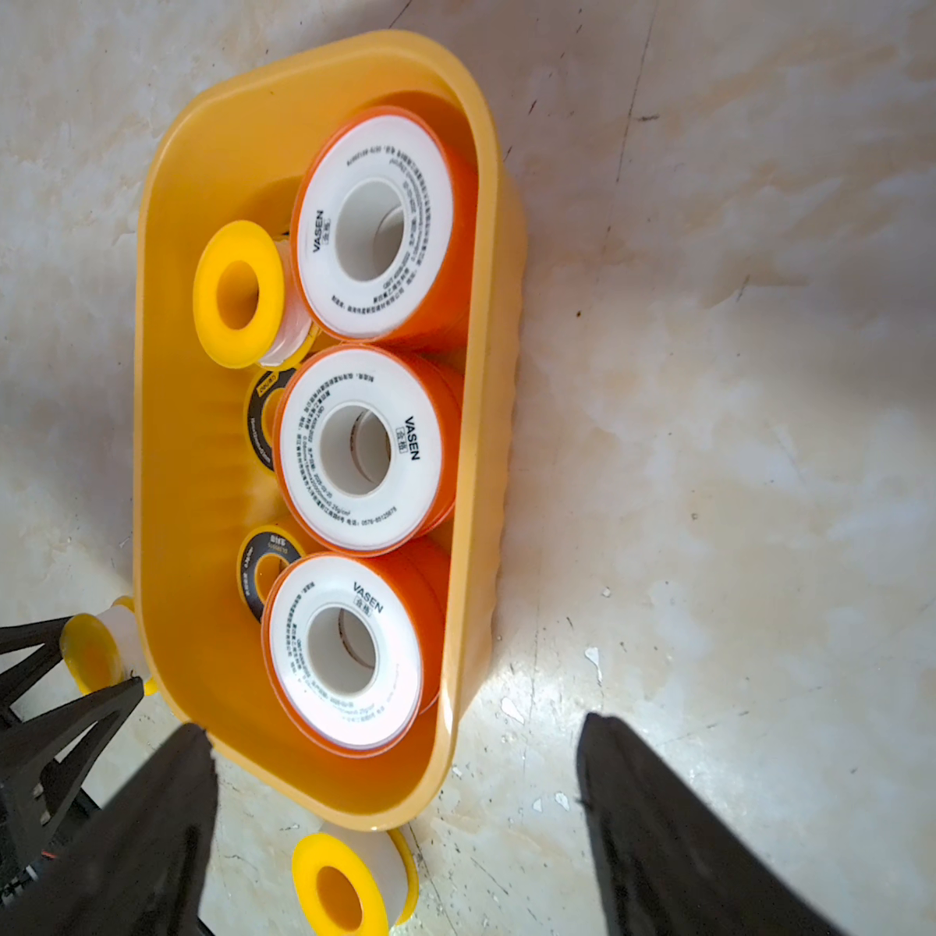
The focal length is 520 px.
Prompt: Is the yellow roll located at x=350, y=869 found on the right side of the jaws from the camera's view?
Response: No.

Prompt: Is the shallow yellow-orange plastic storage box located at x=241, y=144 found on the right side of the jaws from the camera's view?
Response: No.

Prompt: Tool tip moves 1.2 in along its heading. Still short of the yellow roll located at x=350, y=869 afterwards?
Response: Yes.

Prompt: From the fingertips, how far forward (along the gripper axis) is the shallow yellow-orange plastic storage box, in inches?
Response: 7.4 in.

